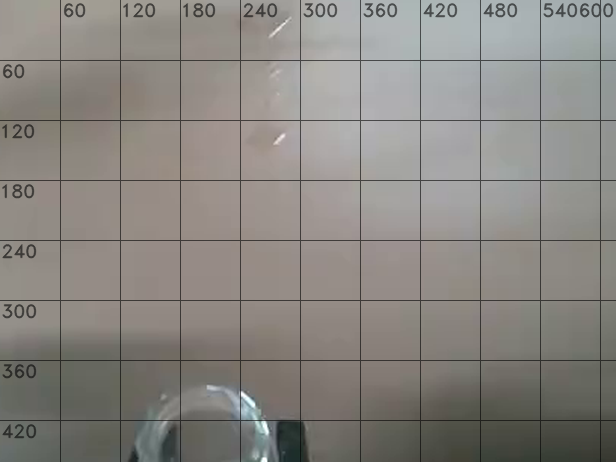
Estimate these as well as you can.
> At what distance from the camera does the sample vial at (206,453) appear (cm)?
12.8
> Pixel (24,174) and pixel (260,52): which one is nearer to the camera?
pixel (24,174)
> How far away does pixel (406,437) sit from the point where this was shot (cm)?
25.1
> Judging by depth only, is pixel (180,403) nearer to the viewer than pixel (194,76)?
yes
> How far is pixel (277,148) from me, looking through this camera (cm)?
35.2
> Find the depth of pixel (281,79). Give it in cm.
38.9
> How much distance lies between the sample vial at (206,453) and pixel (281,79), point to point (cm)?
30.1
